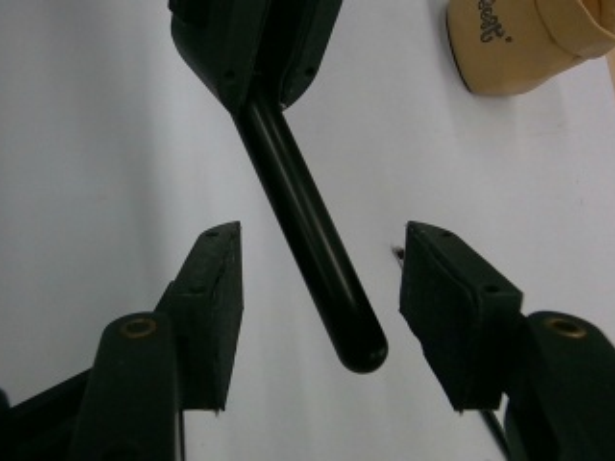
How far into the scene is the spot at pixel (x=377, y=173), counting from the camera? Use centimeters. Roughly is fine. 23 centimeters
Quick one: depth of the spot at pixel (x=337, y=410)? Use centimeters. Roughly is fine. 19 centimeters
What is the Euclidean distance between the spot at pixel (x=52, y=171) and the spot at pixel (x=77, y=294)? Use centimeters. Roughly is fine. 5 centimeters
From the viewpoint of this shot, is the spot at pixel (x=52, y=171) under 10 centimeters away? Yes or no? no
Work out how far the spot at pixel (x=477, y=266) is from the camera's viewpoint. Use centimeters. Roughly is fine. 8 centimeters
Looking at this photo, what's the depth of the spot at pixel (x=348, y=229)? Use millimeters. 215 millimeters
